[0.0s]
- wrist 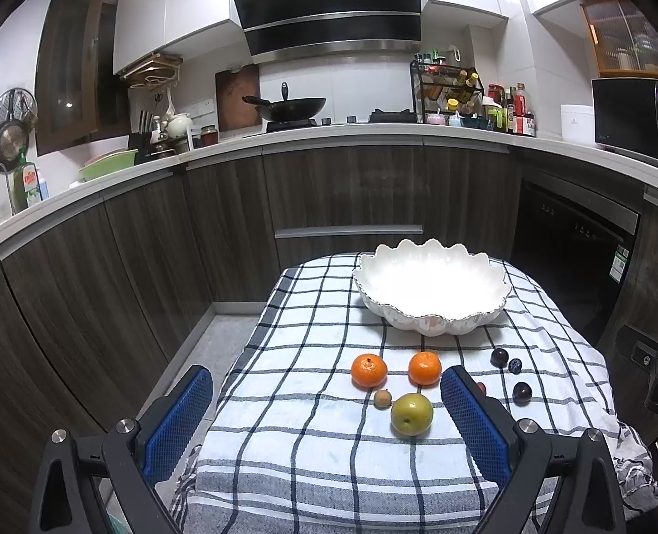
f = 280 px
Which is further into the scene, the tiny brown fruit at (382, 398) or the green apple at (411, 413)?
the tiny brown fruit
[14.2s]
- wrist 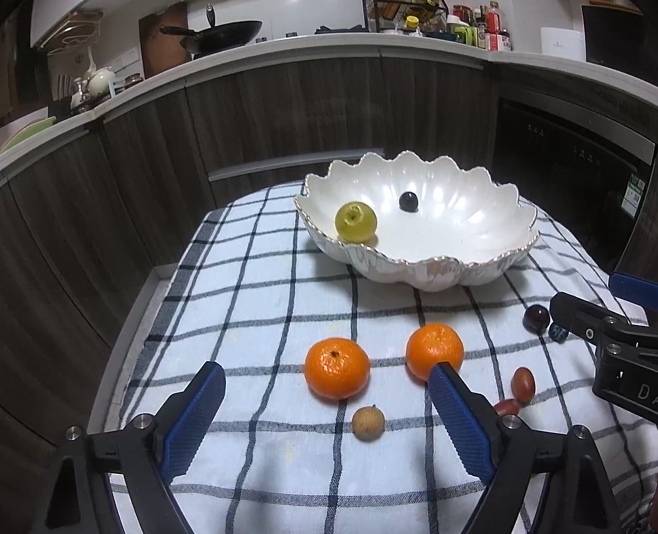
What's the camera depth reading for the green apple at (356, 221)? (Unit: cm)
~30 cm
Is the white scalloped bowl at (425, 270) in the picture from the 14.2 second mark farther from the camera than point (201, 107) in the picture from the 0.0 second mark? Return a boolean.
false
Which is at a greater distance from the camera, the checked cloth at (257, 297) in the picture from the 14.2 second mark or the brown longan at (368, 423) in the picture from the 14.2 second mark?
the checked cloth
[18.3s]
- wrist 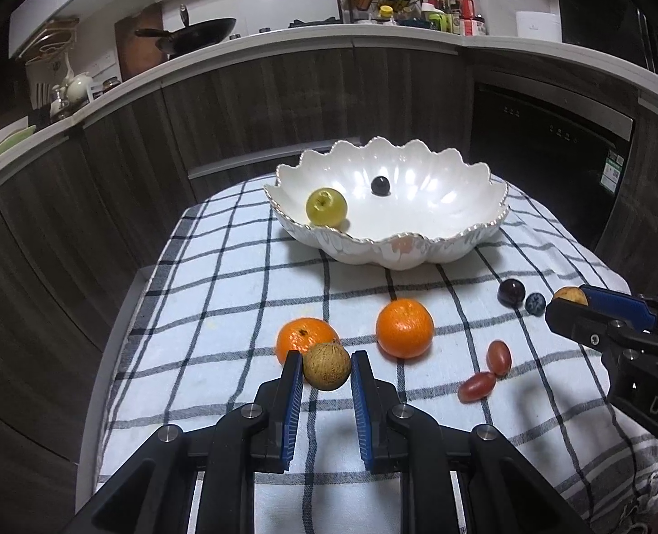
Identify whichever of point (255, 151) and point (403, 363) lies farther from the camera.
point (255, 151)
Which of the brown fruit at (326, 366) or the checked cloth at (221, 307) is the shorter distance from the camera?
the brown fruit
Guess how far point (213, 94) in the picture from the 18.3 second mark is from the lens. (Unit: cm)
~67 cm
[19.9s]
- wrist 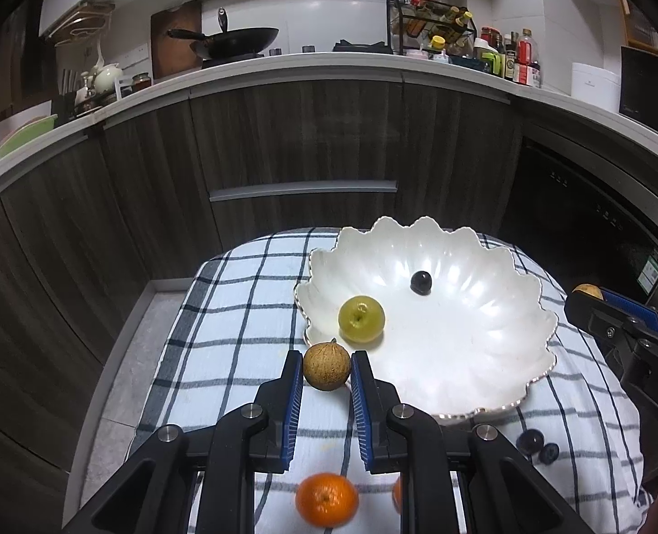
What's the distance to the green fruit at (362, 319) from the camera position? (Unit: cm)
~27 cm
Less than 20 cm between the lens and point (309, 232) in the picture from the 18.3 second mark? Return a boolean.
false
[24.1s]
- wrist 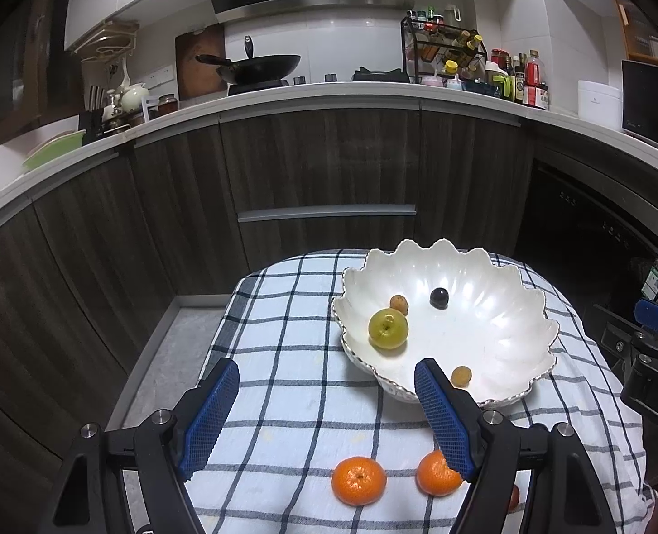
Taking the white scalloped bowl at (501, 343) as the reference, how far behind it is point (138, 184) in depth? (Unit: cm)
~50 cm
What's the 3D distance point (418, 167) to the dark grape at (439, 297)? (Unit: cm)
~56 cm
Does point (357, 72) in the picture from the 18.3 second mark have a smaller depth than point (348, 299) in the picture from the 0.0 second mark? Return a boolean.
false
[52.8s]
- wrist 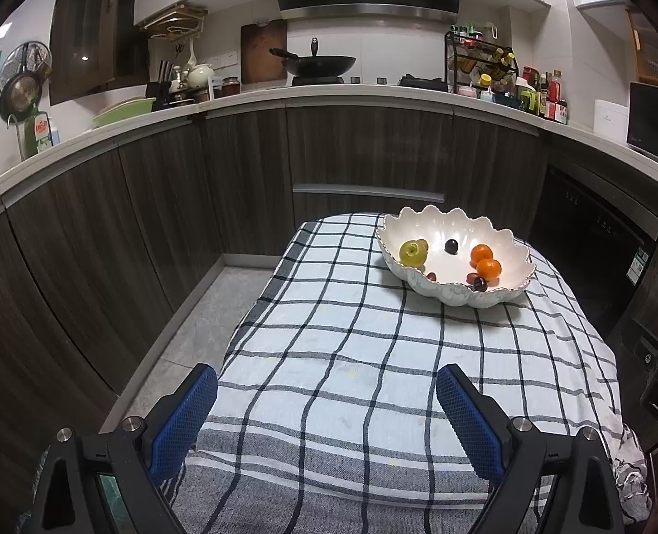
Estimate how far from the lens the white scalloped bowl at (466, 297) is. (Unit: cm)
~34 cm
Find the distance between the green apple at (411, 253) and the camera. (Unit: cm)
~45 cm
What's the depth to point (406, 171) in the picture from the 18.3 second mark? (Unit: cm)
~40 cm
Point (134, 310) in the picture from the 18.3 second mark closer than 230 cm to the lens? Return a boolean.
true
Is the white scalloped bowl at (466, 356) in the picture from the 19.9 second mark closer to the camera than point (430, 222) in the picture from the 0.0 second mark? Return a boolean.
true
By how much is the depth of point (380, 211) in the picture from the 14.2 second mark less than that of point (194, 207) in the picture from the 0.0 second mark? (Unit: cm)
70 cm
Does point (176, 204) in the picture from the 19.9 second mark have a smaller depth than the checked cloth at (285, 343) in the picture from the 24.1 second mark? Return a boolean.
false
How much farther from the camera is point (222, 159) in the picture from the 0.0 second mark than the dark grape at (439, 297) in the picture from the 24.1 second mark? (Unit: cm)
61 cm
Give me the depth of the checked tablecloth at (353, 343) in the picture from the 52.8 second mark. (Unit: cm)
~34 cm
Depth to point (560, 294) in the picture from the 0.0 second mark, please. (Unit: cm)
~66 cm
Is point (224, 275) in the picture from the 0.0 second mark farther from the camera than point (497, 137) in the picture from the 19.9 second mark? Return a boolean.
true
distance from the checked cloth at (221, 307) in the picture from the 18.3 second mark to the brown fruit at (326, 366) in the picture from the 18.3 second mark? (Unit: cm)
~18 cm
